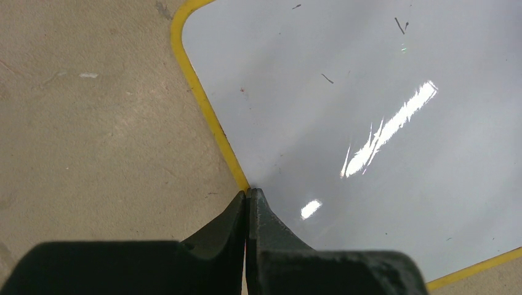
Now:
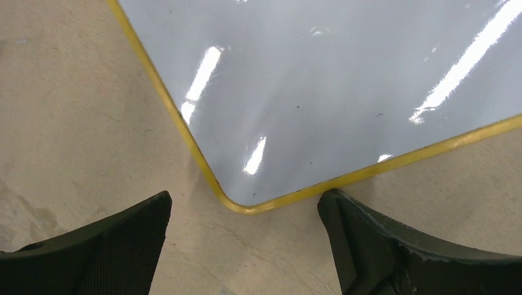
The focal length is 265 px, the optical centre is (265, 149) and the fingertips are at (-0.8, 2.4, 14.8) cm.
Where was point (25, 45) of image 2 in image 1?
[92, 80]
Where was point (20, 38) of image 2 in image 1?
[89, 72]
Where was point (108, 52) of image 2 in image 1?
[195, 111]
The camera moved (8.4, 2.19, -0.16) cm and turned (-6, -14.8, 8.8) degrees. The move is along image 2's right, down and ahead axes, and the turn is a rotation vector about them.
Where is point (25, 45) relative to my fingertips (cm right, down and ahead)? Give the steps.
In image 1: (92, 80)
Lens distortion: small
With the camera's turn undone = (92, 80) rotated by (6, 14.8, -8.8) degrees = (165, 80)
Parallax in x = 165 - 25 = 140 px
Pixels from centre = 165 - 265 = -100 px
Depth = (focal length × move right - pixels from centre × move ahead) / parallax = (265 × 8.4 - (-100) × (-0.16)) / 140 = (2226 - 16) / 140 = 2210 / 140 = 15.8 cm
Right of the camera ≈ -14.5 cm
Down from the camera ≈ -6.3 cm
Offset = (right, down, depth) - fingertips = (-14.5, -6.3, 15.8) - (-0.8, 2.4, 14.8) = (-13.7, -8.7, 1.0) cm
Would closing now pinch that exact spot? no
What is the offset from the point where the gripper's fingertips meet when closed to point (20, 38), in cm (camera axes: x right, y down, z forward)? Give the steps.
In image 1: (89, 72)
Lens distortion: small
With the camera's turn undone = (89, 72) rotated by (6, 14.8, -8.8) degrees = (161, 73)
Parallax in x = 161 - 20 = 141 px
Pixels from centre = 161 - 265 = -104 px
Depth = (focal length × move right - pixels from centre × move ahead) / parallax = (265 × 8.4 - (-104) × (-0.16)) / 141 = (2226 - 16.64) / 141 = 2209.36 / 141 = 15.7 cm
Right of the camera ≈ -14.6 cm
Down from the camera ≈ -6.7 cm
Offset = (right, down, depth) - fingertips = (-14.6, -6.7, 15.7) - (-0.8, 2.4, 14.8) = (-13.8, -9.1, 0.9) cm
Would closing now pinch that exact spot? no
